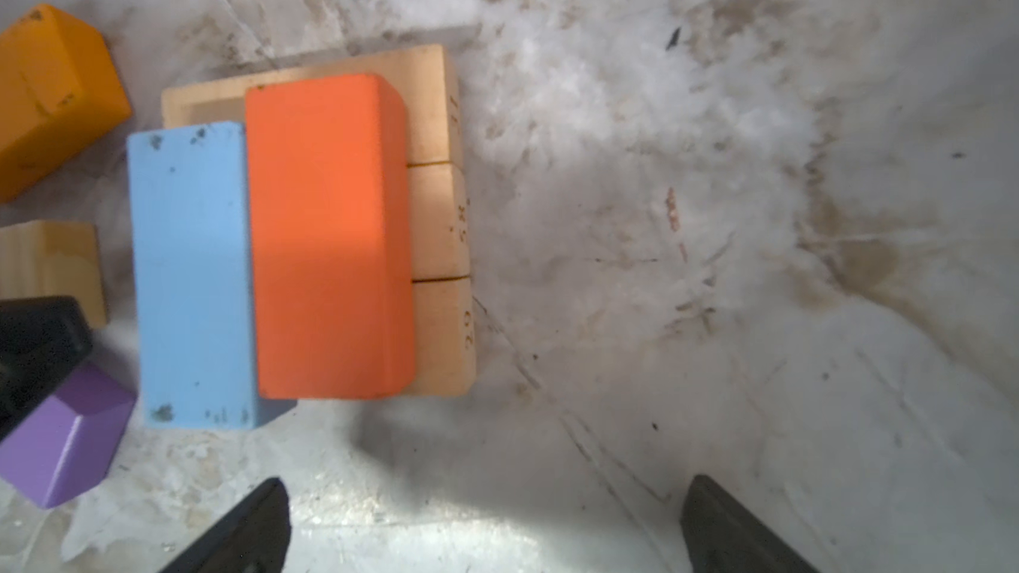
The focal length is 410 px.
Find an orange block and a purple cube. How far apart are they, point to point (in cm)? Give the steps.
Orange block: at (326, 128), depth ≈ 7.9 cm
Purple cube: at (55, 455), depth ≈ 11.1 cm
Offset across the image ≈ 11.4 cm
Depth offset = 11.1 − 7.9 = 3.2 cm
Total distance = √(offset across the image² + depth offset²) = √(11.4² + 3.2²) = 11.8 cm
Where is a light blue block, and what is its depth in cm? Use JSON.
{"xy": [187, 165], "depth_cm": 8.5}
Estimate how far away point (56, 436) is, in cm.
11.0
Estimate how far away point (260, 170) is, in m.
0.082
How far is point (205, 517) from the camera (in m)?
0.121
